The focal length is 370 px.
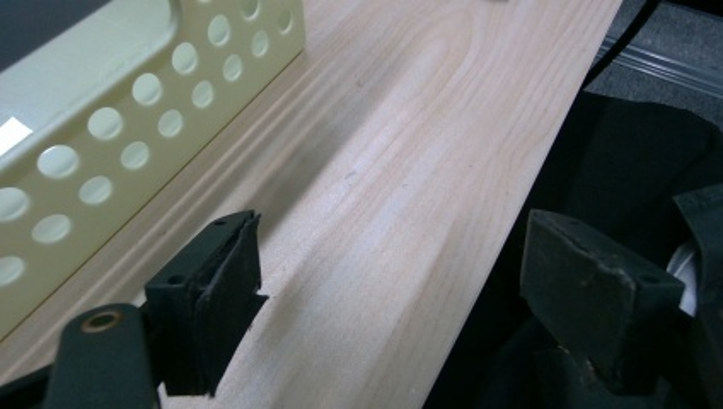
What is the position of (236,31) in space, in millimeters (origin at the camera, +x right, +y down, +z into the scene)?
(-42, -58, 124)

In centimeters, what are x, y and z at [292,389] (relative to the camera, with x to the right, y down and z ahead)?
(-1.8, 5.1, 10.1)

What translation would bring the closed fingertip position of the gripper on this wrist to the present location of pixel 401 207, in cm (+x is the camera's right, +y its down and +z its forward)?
(0.4, -0.5, 1.6)

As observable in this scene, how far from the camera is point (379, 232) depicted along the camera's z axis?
12.4cm

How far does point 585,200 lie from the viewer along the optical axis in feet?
0.772

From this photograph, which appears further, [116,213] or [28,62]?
[28,62]

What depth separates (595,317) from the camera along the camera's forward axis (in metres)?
0.067

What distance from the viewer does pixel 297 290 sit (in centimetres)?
11.6

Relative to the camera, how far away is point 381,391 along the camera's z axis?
101 millimetres

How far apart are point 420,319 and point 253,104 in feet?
0.341

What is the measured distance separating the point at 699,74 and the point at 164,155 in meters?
1.402

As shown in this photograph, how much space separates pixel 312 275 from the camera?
11.8 cm

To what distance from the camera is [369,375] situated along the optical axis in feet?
0.338

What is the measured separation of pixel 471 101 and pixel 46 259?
0.511 ft

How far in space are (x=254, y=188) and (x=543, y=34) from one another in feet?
0.481

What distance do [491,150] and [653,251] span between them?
14.9 cm

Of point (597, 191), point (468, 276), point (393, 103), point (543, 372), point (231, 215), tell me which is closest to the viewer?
point (231, 215)

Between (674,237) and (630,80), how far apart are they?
3.452 feet

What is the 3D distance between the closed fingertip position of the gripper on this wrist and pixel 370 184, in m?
0.025

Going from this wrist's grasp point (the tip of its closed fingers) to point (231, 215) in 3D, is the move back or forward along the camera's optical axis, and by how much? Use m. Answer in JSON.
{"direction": "back", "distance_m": 0.018}

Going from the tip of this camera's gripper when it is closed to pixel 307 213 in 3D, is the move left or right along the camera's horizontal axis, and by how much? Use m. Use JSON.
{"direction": "left", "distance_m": 0.029}

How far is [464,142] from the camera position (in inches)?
5.56

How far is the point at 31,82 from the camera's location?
158mm

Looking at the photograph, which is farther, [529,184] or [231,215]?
[529,184]

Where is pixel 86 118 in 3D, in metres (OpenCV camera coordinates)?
(-0.073, -0.023, 0.098)

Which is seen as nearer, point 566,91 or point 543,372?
point 566,91

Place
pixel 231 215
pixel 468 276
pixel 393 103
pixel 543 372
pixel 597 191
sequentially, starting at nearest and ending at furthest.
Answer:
pixel 231 215 → pixel 468 276 → pixel 393 103 → pixel 543 372 → pixel 597 191
